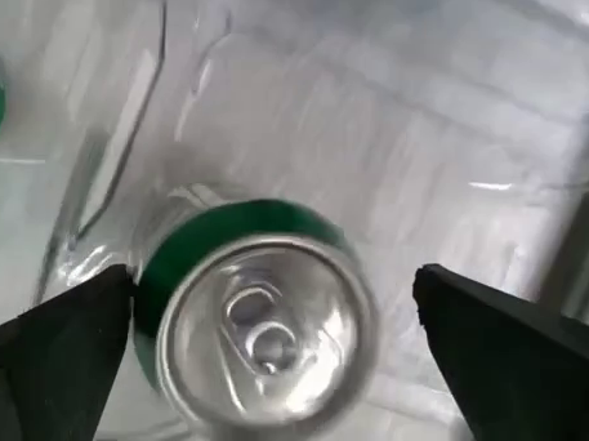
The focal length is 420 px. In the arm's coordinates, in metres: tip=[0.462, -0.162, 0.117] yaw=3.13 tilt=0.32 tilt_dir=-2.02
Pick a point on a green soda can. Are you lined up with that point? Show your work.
Green soda can: at (257, 317)
Spot straight below the gripper: (274, 279)
Gap right in the picture ≈ -0.005 m
Gap up in the picture ≈ -0.011 m
Picture right, in the arm's axes = (cos(yaw), sin(yaw)) = (cos(3.13), sin(3.13)) = (-1.000, 0.012)
Picture up, in the arm's axes = (-sin(yaw), cos(yaw)) = (-0.012, -1.000)
Move = gap right · picture right + gap up · picture up = -0.005 · (-1.000, 0.012) + (-0.011) · (-0.012, -1.000) = (0.005, 0.011) m
New position = tip + move = (0.462, -0.162) + (0.005, 0.011) = (0.467, -0.151) m
Length of the move = √(0.005² + 0.011²) = 0.012 m
Lined up (within 0.02 m)? 0.012 < 0.02, so yes
